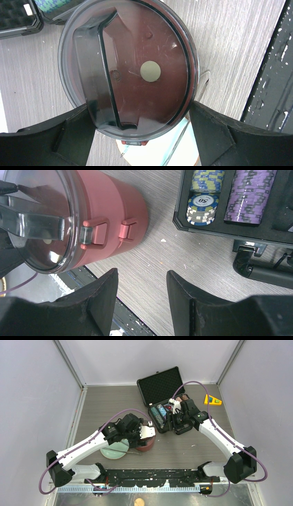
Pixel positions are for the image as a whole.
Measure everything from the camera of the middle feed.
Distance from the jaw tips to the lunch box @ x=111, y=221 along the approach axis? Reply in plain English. Only counting the approach direction, the lunch box @ x=111, y=221 is forward of the fingertip plane by 65 millimeters.
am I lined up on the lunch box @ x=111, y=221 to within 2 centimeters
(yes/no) No
